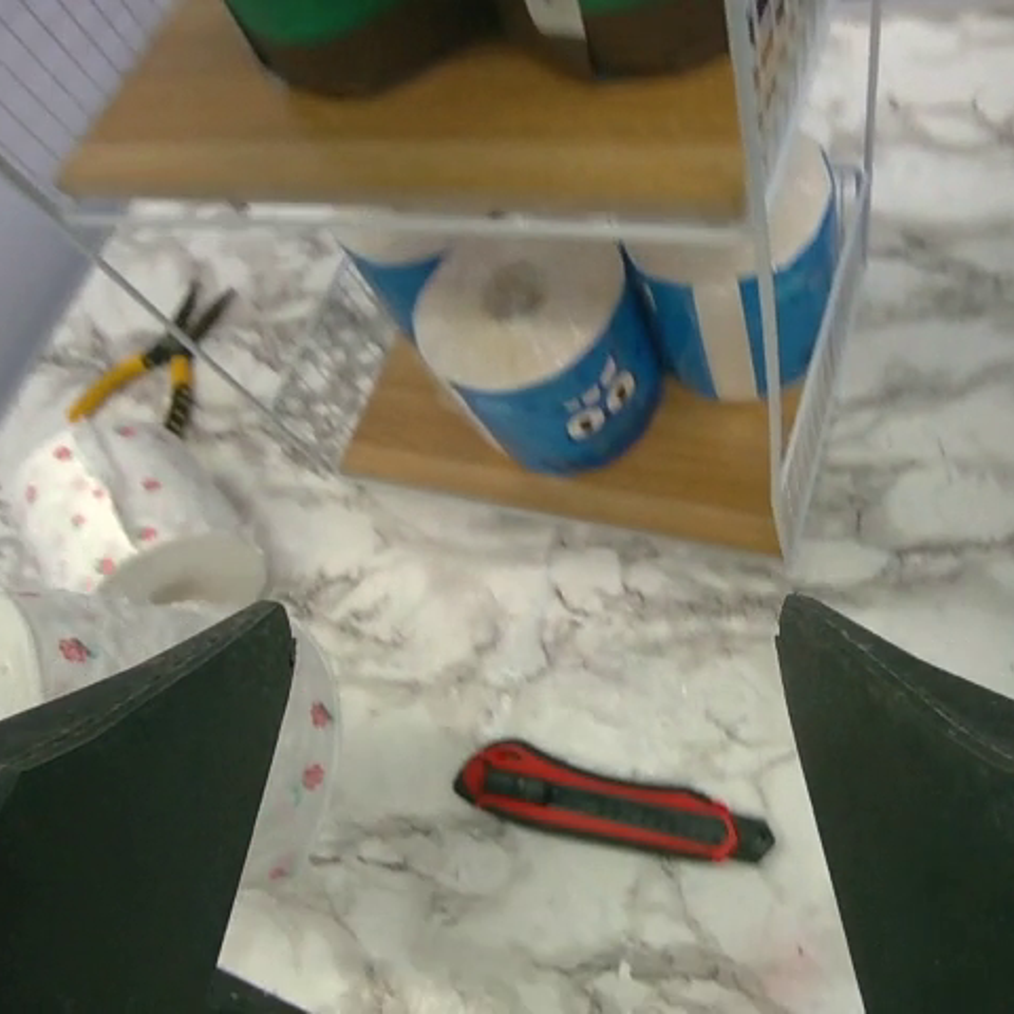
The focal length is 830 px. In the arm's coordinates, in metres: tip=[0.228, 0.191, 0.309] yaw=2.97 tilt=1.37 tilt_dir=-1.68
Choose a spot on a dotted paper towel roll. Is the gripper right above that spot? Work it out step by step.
Dotted paper towel roll: at (125, 516)
Going straight down, the gripper lands at: (739, 821)
Gap right in the picture ~ -0.305 m
Gap up in the picture ~ 0.161 m
Picture right, in the arm's axes = (cos(yaw), sin(yaw)) = (cos(2.97), sin(2.97)) = (-0.985, 0.171)
Picture up, in the arm's axes = (-sin(yaw), cos(yaw)) = (-0.171, -0.985)
Move = gap right * picture right + gap up * picture up = -0.305 * (-0.985, 0.171) + 0.161 * (-0.171, -0.985) = (0.273, -0.211) m
Goal = tip + move = (0.228, 0.191) + (0.273, -0.211) = (0.501, -0.020) m
Distance to move = sqrt(0.273**2 + (-0.211)**2) = 0.345 m
Lined up (within 0.02 m)? 0.345 >= 0.02, so no
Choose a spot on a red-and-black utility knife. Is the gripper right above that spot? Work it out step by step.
Red-and-black utility knife: at (510, 780)
Going straight down, the gripper lands at: (739, 821)
Gap right in the picture ~ -0.112 m
Gap up in the picture ~ 0.024 m
Picture right, in the arm's axes = (cos(yaw), sin(yaw)) = (cos(2.97), sin(2.97)) = (-0.985, 0.171)
Picture up, in the arm's axes = (-sin(yaw), cos(yaw)) = (-0.171, -0.985)
Move = gap right * picture right + gap up * picture up = -0.112 * (-0.985, 0.171) + 0.024 * (-0.171, -0.985) = (0.106, -0.043) m
Goal = tip + move = (0.228, 0.191) + (0.106, -0.043) = (0.334, 0.148) m
Distance to move = sqrt(0.106**2 + (-0.043)**2) = 0.114 m
Lined up (within 0.02 m)? 0.114 >= 0.02, so no
